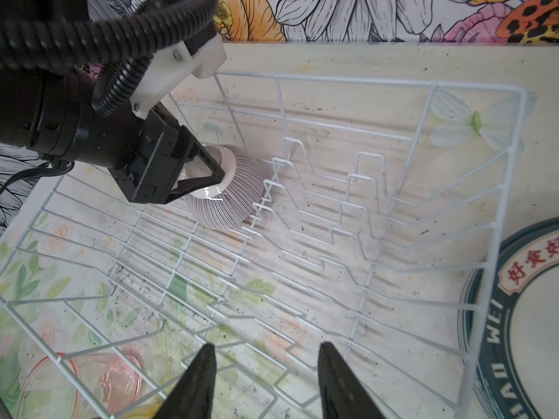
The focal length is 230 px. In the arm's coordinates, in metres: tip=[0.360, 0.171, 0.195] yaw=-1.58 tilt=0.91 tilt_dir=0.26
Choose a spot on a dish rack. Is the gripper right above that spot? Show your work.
Dish rack: at (369, 232)
Where the gripper would land: (319, 336)
Gap right in the image ≈ 0.066 m
Gap up in the image ≈ 0.096 m
Image right, in the arm's axes = (cos(yaw), sin(yaw)) = (cos(-1.58), sin(-1.58)) = (-0.009, -1.000)
Image up, in the arm's axes = (-sin(yaw), cos(yaw)) = (1.000, -0.009)
Move = gap right × image right + gap up × image up = 0.066 × (-0.009, -1.000) + 0.096 × (1.000, -0.009) = (0.095, -0.067) m
Target = tip + move = (0.360, 0.171) + (0.095, -0.067) = (0.455, 0.104) m
Length of the move = √(0.095² + (-0.067)²) = 0.116 m
Lined up (within 0.02 m)? 0.116 ≥ 0.02, so no
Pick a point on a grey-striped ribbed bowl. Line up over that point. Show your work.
Grey-striped ribbed bowl: at (220, 213)
Where the gripper would land: (319, 336)
Gap right in the image ≈ -0.097 m
Gap up in the image ≈ 0.127 m
Image right, in the arm's axes = (cos(yaw), sin(yaw)) = (cos(-1.58), sin(-1.58)) = (-0.009, -1.000)
Image up, in the arm's axes = (-sin(yaw), cos(yaw)) = (1.000, -0.009)
Move = gap right × image right + gap up × image up = -0.097 × (-0.009, -1.000) + 0.127 × (1.000, -0.009) = (0.128, 0.096) m
Target = tip + move = (0.360, 0.171) + (0.128, 0.096) = (0.488, 0.267) m
Length of the move = √(0.128² + 0.096²) = 0.160 m
Lined up before moving (within 0.02 m)? 0.160 ≥ 0.02, so no
